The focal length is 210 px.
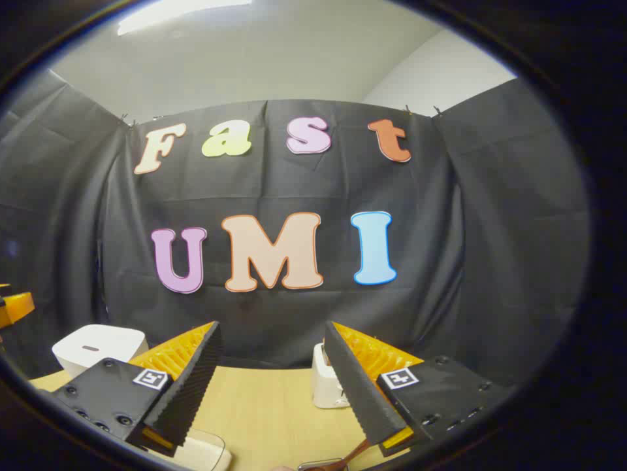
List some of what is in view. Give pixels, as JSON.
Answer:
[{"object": "cooker", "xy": [98, 347]}, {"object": "brown wooden handle", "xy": [351, 458]}]

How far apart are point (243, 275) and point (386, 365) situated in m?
0.71

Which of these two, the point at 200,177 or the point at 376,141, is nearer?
the point at 200,177

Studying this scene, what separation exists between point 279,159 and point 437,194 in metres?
0.72

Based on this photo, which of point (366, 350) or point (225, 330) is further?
point (225, 330)

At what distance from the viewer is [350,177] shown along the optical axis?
2.685ft

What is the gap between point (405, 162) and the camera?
0.84 meters

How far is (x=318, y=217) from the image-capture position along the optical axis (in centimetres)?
78.4

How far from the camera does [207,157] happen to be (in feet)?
2.57

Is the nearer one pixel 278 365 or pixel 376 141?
pixel 278 365

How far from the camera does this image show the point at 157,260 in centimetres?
70.2

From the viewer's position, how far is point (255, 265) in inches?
29.03

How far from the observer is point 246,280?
2.378ft

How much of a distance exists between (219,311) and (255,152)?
2.485 feet

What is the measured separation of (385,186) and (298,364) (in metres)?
0.90

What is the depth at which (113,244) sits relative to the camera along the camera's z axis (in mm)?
641

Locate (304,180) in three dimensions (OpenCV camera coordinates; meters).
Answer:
(-0.032, -0.248, 0.804)

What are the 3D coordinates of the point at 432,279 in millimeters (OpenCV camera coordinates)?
(504, 195, 753)
